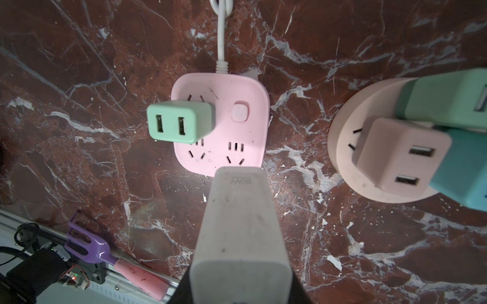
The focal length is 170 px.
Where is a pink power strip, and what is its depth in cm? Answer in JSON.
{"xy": [237, 86], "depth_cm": 15.4}
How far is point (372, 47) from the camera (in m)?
0.148
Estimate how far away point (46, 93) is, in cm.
23.9
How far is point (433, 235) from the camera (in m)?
0.187
